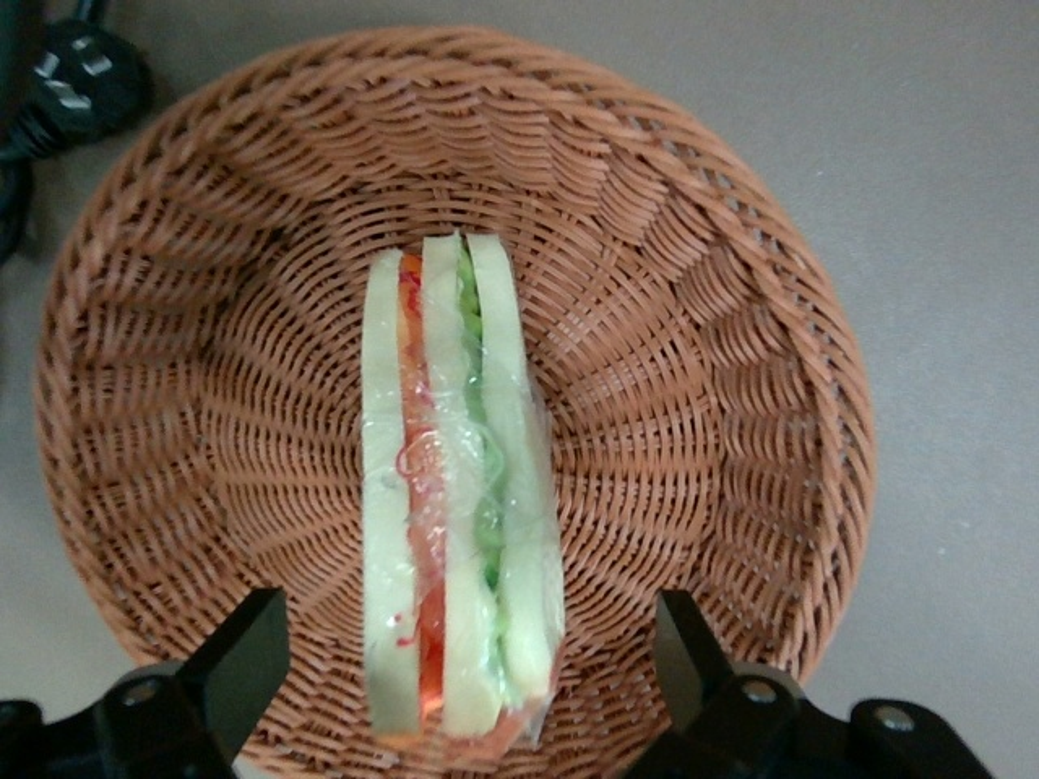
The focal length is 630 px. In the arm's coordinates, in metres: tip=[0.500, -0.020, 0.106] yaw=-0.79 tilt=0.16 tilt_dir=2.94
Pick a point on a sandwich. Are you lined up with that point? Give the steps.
Sandwich: at (458, 505)
Going straight down, the gripper lands at: (477, 599)
Error right in the picture ≈ -0.004 m
Error up in the picture ≈ 0.025 m
Picture right, in the arm's axes = (cos(yaw), sin(yaw)) = (cos(-0.79), sin(-0.79)) = (0.704, -0.710)
Picture up, in the arm's axes = (-sin(yaw), cos(yaw)) = (0.710, 0.704)
Move = error right × picture right + error up × picture up = -0.004 × (0.704, -0.710) + 0.025 × (0.710, 0.704) = (0.015, 0.020) m
Goal = tip + move = (0.500, -0.020) + (0.015, 0.020) = (0.515, 0.000) m
Distance to move = √(0.015² + 0.020²) = 0.025 m
Lined up (within 0.02 m)? 0.025 ≥ 0.02, so no
